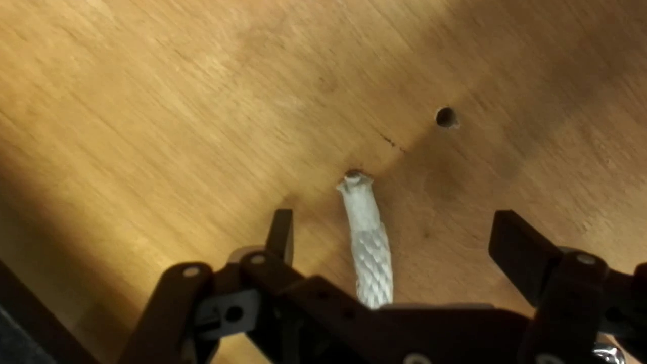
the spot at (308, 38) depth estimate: 160 mm
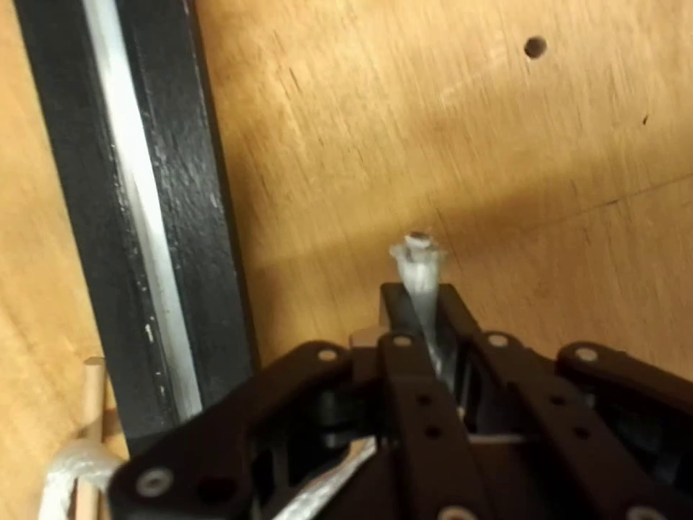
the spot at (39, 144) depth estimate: 268 mm
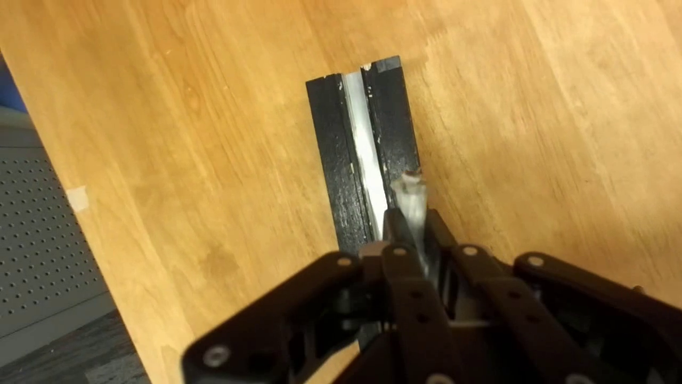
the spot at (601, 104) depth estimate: 287 mm
